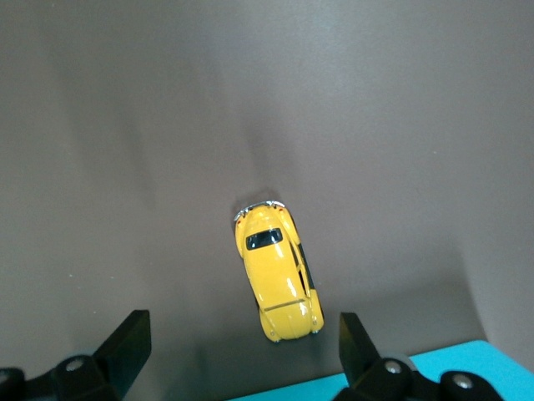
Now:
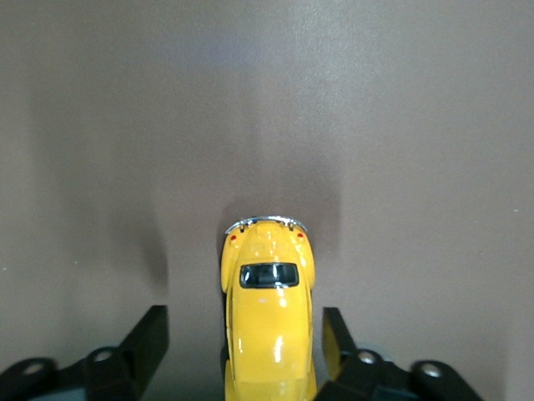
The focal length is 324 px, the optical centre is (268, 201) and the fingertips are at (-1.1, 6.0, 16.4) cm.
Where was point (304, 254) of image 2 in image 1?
[286, 220]
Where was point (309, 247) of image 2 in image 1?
[289, 216]
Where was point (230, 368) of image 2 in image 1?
[259, 305]
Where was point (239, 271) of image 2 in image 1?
[245, 241]
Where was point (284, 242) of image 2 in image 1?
[270, 216]
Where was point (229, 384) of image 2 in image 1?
[260, 315]
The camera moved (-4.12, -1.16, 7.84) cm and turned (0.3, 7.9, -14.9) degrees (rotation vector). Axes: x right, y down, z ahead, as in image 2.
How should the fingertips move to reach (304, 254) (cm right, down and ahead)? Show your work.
Same point in image 1: (286, 220)
Lens distortion: small
Without the rotation = (286, 220) rotated by (-0.3, -7.9, 14.9) degrees = (236, 220)
Shift in x = 236 − 304 = -68 px
Pixels from centre = 236 − 268 = -32 px
Depth = (focal length × move right − pixels from centre × move ahead) ÷ shift = (324 × (-4.12) − (-32) × 7.84) ÷ (-68) = (-1334.88 − (-250.88)) ÷ (-68) = -1084 ÷ (-68) = 15.9 cm
Right of the camera = (x − centre x) × depth ÷ focal length = (304 − 268) × 15.9 ÷ 324 = 1.8 cm
Down from the camera = (y − centre y) × depth ÷ focal length = (254 − 201) × 15.9 ÷ 324 = 2.6 cm
From the fingertips = (right, down, depth) − fingertips = (1.8, 2.6, 15.9) − (-1.1, 6.0, 16.4) = (2.9, -3.4, -0.5) cm
Would the fingertips close on that exact spot? no
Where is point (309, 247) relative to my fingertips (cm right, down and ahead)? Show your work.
Same point in image 1: (289, 216)
Lens distortion: small
Without the rotation = (289, 216) rotated by (-0.3, -7.9, 14.9) degrees = (240, 217)
Shift in x = 240 − 309 = -69 px
Pixels from centre = 240 − 268 = -28 px
Depth = (focal length × move right − pixels from centre × move ahead) ÷ shift = (324 × (-4.12) − (-28) × 7.84) ÷ (-69) = (-1334.88 − (-219.52)) ÷ (-69) = -1115.36 ÷ (-69) = 16.2 cm
Right of the camera = (x − centre x) × depth ÷ focal length = (309 − 268) × 16.2 ÷ 324 = 2.0 cm
Down from the camera = (y − centre y) × depth ÷ focal length = (247 − 201) × 16.2 ÷ 324 = 2.3 cm
From the fingertips = (right, down, depth) − fingertips = (2.0, 2.3, 16.2) − (-1.1, 6.0, 16.4) = (3.1, -3.7, -0.2) cm
Would the fingertips close on that exact spot? no
